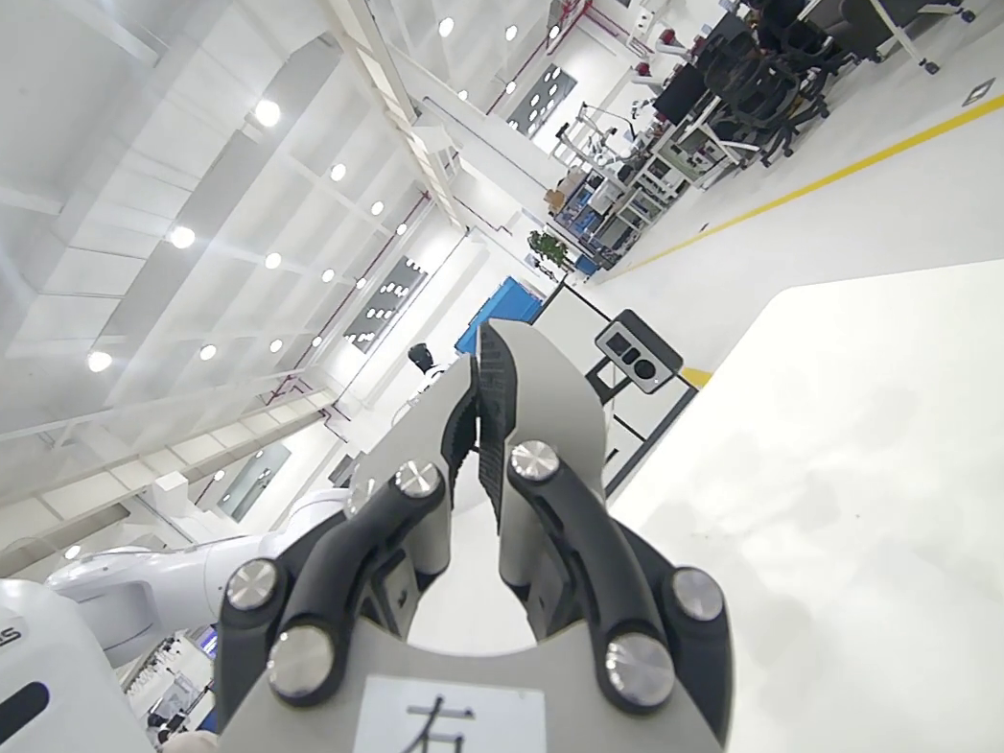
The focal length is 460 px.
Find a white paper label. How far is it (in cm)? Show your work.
Location: (429, 739)
Edge pixels: (357, 732), (546, 750)
Span in pixels = √((546 − 357)² + (750 − 732)²) = 190 px
Physical span ≈ 2.3 cm
Distance from the camera = focal length × physical span ÷ span in pixels = 460 × 2.3 ÷ 190 = 5.6 cm
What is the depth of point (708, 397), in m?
0.64
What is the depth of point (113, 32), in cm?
264.1
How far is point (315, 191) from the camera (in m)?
5.10
